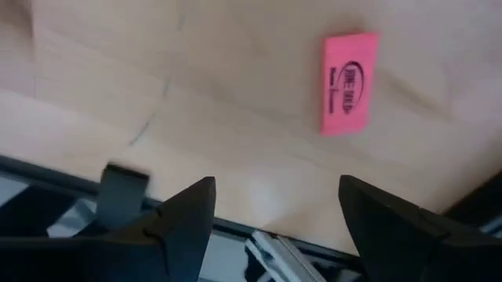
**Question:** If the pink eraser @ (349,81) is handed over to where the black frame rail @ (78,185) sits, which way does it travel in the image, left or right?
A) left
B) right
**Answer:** A)

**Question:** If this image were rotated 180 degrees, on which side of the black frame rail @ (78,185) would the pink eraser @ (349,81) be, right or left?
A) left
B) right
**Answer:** A)

